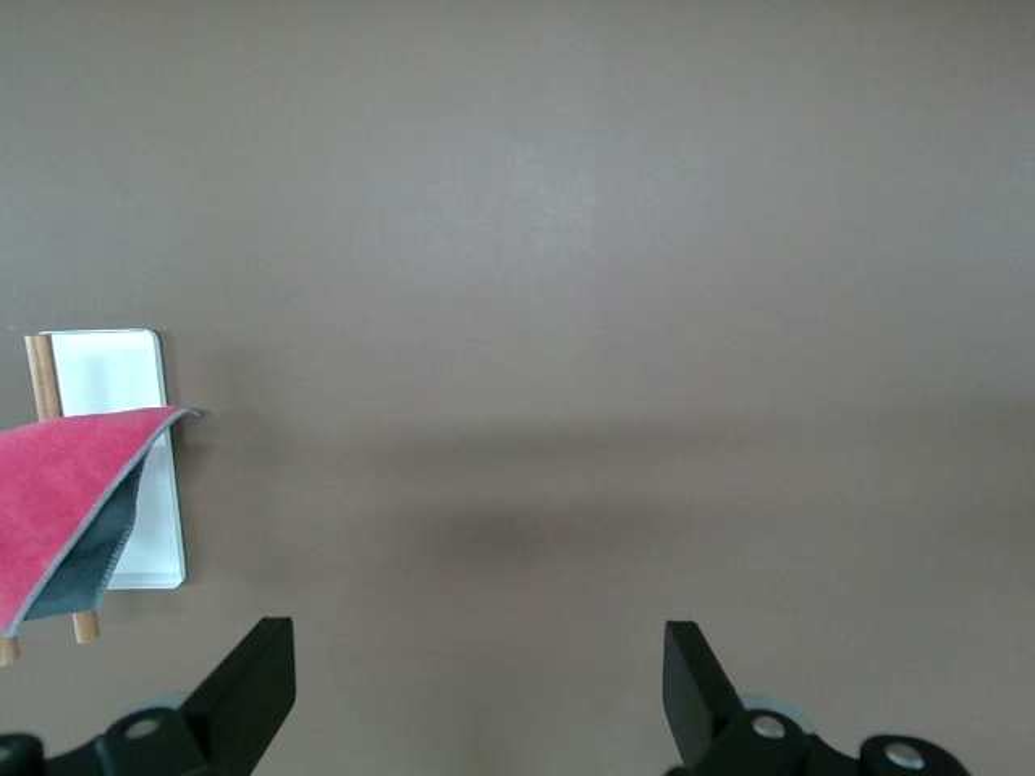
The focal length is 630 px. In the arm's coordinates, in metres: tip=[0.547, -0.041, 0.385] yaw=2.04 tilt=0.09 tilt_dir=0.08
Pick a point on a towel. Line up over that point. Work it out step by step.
Towel: at (70, 469)
Spot straight below the gripper: (526, 388)
Error right in the image ≈ -0.331 m
Error up in the image ≈ -0.036 m
Image right, in the arm's axes = (cos(yaw), sin(yaw)) = (cos(2.04), sin(2.04)) = (-0.452, 0.892)
Image up, in the arm's axes = (-sin(yaw), cos(yaw)) = (-0.892, -0.452)
Move = error right · image right + error up · image up = -0.331 · (-0.452, 0.892) + (-0.036) · (-0.892, -0.452) = (0.182, -0.279) m
Target = tip + move = (0.547, -0.041) + (0.182, -0.279) = (0.729, -0.320) m
Length of the move = √(0.182² + (-0.279)²) = 0.333 m
Lined up before moving (within 0.02 m)? 0.333 ≥ 0.02, so no
